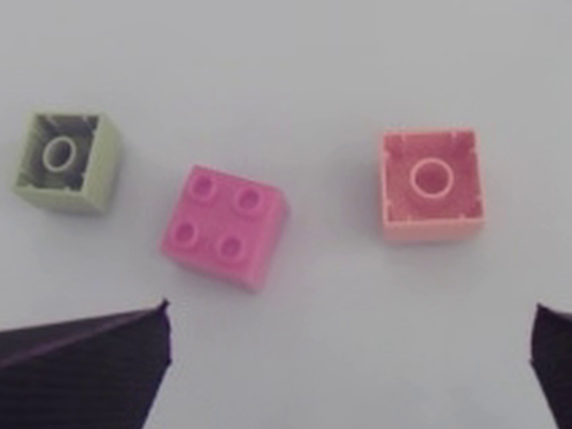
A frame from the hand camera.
dist pixel (236, 376) to the orange brick at (430, 182) = 8.9 centimeters.
camera-to-pixel (236, 376) distance = 19.6 centimeters.
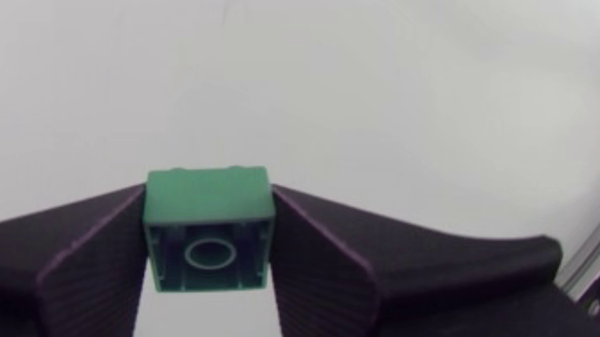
dist the dark green brick at (209, 197) to pixel (227, 236) = 1.1 centimeters.
camera-to-pixel (549, 47) distance = 25.5 centimeters.
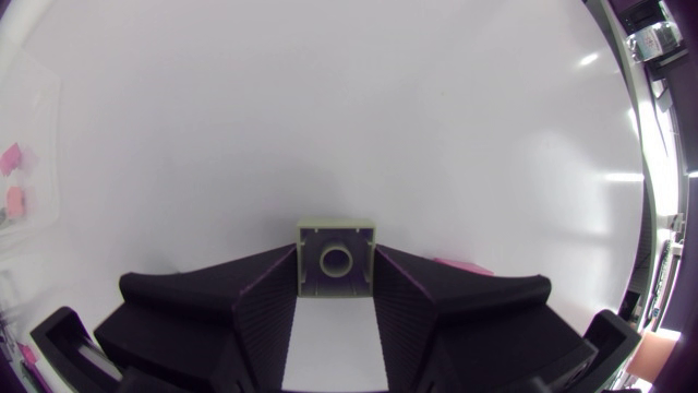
dist the lime brick at (335, 259) to pixel (308, 110) = 7.3 centimeters.
camera-to-lime brick at (335, 259) distance = 9.7 centimeters.
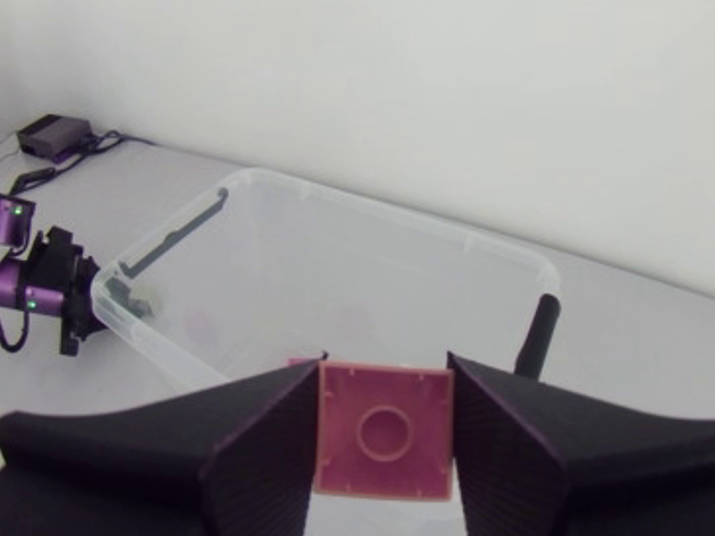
dist the pink brick at (385, 436) to pixel (282, 379) = 2.9 centimeters.
camera-to-pink brick at (385, 436) distance = 9.6 centimeters.
